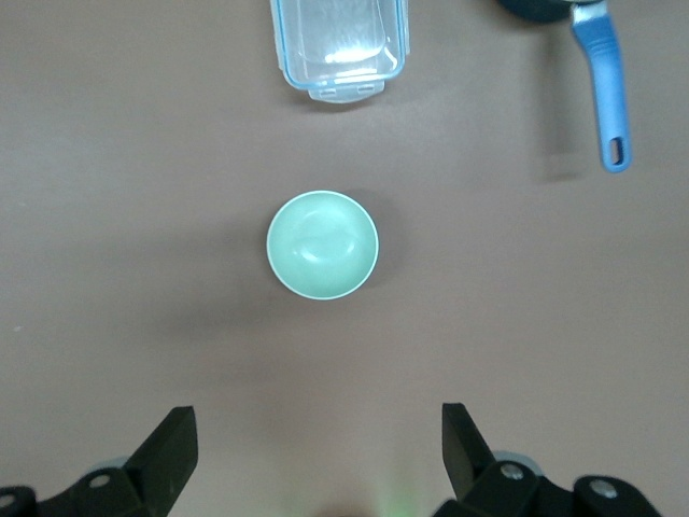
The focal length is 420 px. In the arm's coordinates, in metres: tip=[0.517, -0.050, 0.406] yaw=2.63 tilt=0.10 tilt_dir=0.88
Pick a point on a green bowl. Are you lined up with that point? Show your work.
Green bowl: pixel (321, 236)
Where the gripper would land: (341, 242)
Gap right in the picture ≈ -0.026 m
Gap up in the picture ≈ 0.008 m
Picture right, in the arm's axes = (cos(yaw), sin(yaw)) = (cos(2.63), sin(2.63)) = (-0.872, 0.490)
Picture up, in the arm's axes = (-sin(yaw), cos(yaw)) = (-0.490, -0.872)
Move = gap right × picture right + gap up × picture up = -0.026 × (-0.872, 0.490) + 0.008 × (-0.490, -0.872) = (0.019, -0.020) m
Goal = tip + move = (0.517, -0.050) + (0.019, -0.020) = (0.536, -0.070) m
Distance to move = √(0.019² + (-0.020)²) = 0.028 m
Lined up (within 0.02 m)? 0.028 ≥ 0.02, so no
